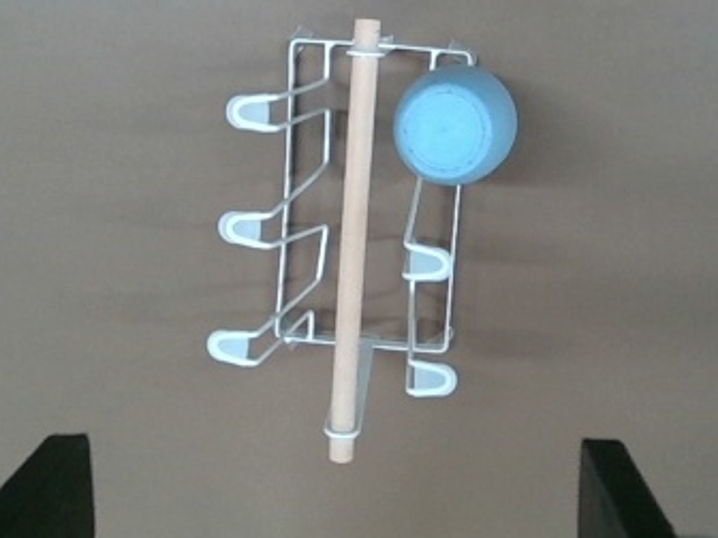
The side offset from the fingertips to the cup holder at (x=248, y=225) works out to 7 centimetres left.
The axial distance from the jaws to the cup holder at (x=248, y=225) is 31 centimetres.
